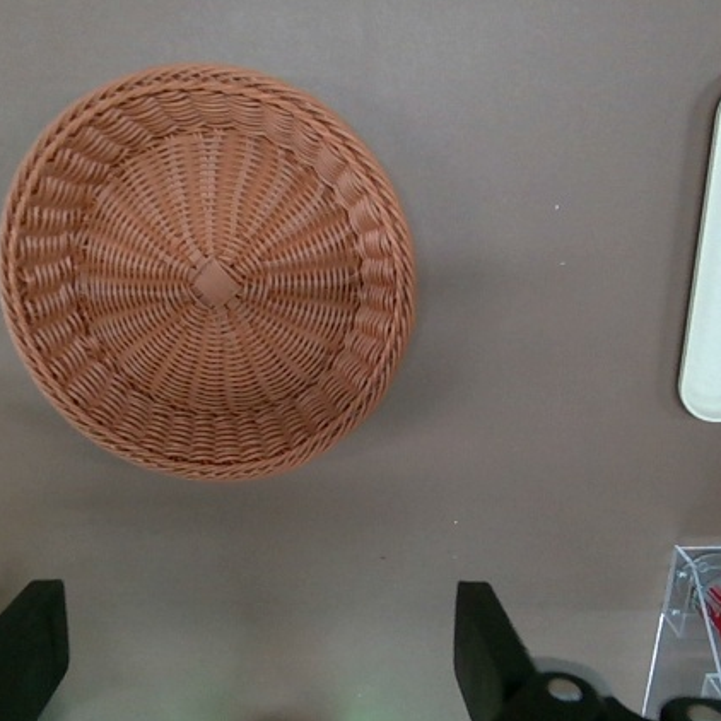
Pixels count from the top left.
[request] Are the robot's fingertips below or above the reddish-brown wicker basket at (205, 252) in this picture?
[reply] below
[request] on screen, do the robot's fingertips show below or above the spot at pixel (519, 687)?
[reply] above
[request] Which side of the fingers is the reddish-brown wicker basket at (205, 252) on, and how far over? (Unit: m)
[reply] left by 0.068 meters
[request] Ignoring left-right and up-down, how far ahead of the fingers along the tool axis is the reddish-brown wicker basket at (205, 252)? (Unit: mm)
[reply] 352 millimeters
